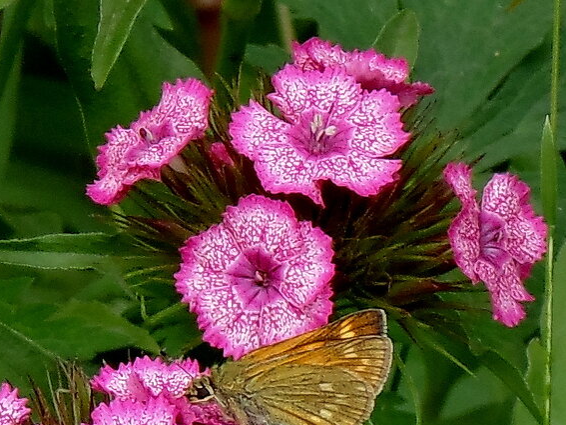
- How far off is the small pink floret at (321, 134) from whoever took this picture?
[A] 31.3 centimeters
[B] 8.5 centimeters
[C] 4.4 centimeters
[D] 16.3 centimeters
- D
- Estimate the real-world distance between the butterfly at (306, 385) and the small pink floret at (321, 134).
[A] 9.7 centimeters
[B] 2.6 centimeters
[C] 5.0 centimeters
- B
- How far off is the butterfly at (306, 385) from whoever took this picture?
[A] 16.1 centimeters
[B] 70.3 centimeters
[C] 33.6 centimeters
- A
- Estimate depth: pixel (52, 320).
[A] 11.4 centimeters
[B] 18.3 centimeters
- B
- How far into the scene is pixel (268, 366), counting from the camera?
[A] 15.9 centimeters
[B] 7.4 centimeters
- A
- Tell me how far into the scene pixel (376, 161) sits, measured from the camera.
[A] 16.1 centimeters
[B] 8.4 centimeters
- A
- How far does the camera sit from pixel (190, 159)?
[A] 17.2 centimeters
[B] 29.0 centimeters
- A
